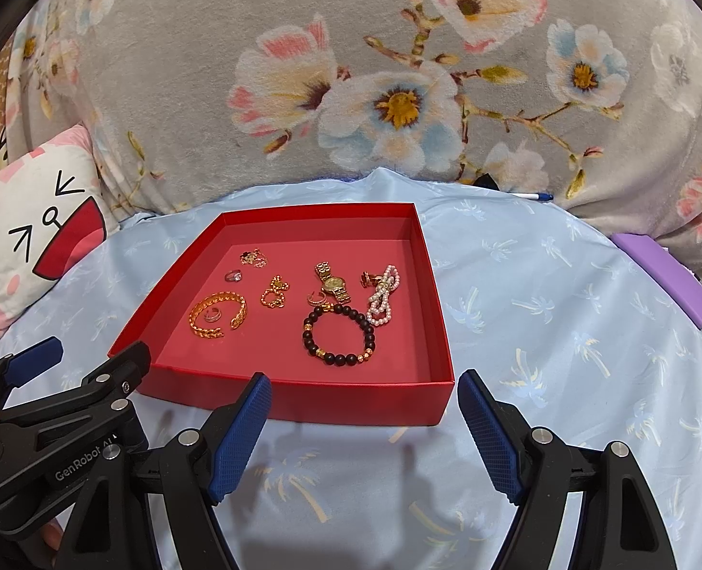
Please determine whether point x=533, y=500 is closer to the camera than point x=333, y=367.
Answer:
Yep.
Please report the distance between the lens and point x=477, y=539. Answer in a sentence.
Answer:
In camera coordinates, point x=477, y=539 has a depth of 0.103 metres.
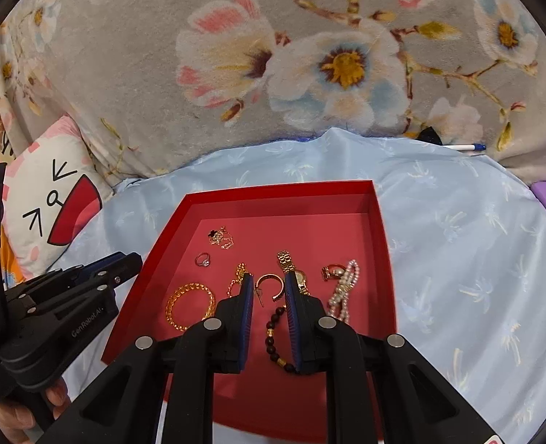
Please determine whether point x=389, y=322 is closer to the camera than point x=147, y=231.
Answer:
Yep.
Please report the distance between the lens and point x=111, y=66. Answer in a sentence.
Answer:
In camera coordinates, point x=111, y=66 has a depth of 0.254 metres.
